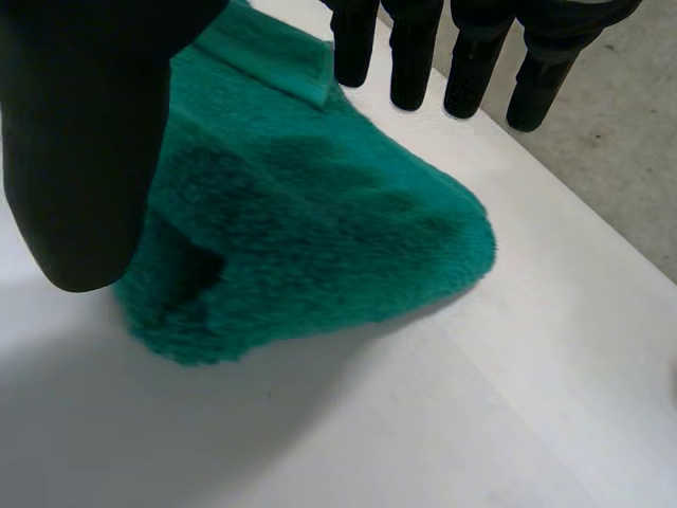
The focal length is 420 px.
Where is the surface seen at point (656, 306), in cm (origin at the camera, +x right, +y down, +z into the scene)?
(34.1, 5.9, 43.7)

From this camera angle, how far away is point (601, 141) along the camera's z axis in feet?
1.961

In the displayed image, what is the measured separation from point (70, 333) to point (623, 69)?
704mm

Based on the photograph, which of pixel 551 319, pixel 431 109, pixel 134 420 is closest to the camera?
pixel 134 420

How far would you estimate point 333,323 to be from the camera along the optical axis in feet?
0.534

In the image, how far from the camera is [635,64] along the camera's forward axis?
1.823 feet

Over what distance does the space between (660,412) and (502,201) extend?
0.200 meters

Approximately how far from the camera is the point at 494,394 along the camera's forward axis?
18.9cm

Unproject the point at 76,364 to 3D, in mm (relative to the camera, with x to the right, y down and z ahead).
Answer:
(-68, 30, 108)

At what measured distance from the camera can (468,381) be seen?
186mm

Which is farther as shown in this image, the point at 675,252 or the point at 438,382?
the point at 675,252

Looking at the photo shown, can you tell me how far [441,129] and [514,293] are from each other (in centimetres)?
23.9

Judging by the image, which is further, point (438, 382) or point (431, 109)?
point (431, 109)

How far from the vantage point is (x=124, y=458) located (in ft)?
0.324

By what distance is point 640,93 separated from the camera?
22.03 inches

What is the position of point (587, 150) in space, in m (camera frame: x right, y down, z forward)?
(0.374, -0.147, 0.611)

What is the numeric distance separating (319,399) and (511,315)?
156mm

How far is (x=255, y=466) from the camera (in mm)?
113

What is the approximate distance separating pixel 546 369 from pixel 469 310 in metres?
0.054

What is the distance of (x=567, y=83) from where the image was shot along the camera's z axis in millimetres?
606

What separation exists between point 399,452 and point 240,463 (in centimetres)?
5.7

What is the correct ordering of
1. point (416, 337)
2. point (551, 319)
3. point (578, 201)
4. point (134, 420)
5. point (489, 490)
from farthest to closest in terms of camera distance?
point (578, 201) > point (551, 319) > point (416, 337) > point (489, 490) > point (134, 420)

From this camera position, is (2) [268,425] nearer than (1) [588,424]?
Yes
